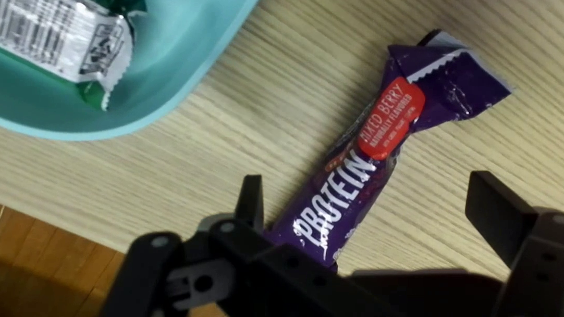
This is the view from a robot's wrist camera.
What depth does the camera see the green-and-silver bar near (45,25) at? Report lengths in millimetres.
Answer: Its depth is about 135 millimetres.
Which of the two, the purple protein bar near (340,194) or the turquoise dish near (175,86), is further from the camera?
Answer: The purple protein bar.
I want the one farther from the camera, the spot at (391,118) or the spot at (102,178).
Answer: The more distant is the spot at (102,178).
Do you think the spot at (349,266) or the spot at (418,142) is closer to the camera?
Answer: The spot at (418,142) is closer.
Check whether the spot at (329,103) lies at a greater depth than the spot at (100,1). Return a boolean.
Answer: True
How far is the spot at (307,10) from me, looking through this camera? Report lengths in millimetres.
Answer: It's about 166 millimetres away.
